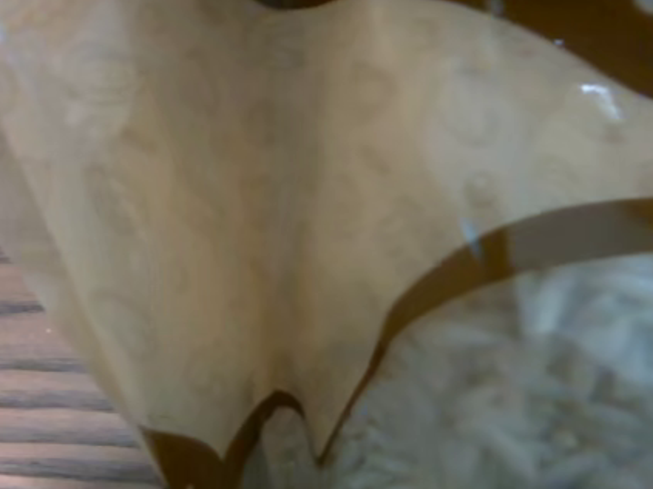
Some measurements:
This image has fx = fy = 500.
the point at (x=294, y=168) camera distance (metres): 0.082
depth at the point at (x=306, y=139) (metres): 0.080
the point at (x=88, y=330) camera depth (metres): 0.096
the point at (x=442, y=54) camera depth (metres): 0.074
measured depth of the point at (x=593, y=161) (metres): 0.079
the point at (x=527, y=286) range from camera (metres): 0.085
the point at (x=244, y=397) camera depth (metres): 0.096
